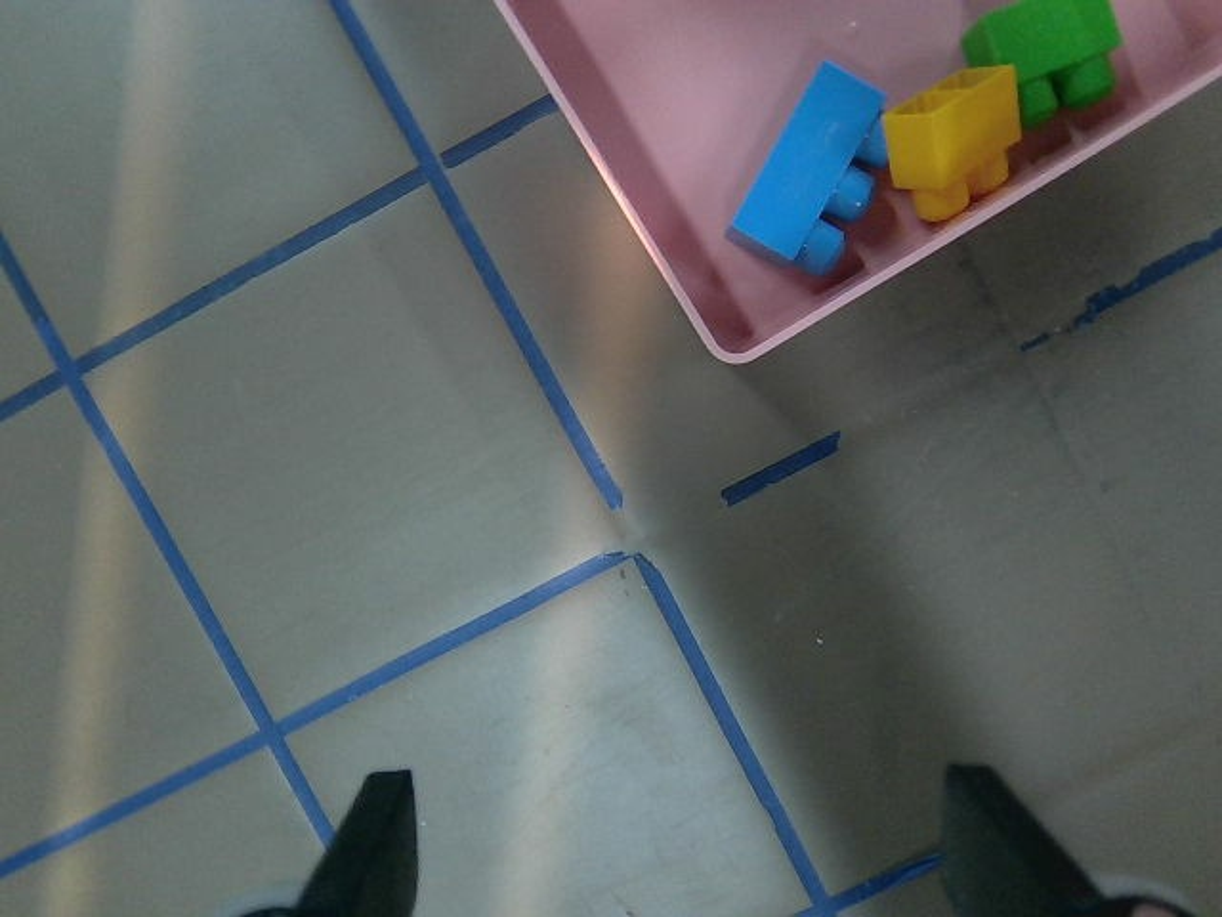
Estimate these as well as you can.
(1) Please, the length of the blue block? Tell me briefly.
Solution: It's about 9.8 centimetres long.
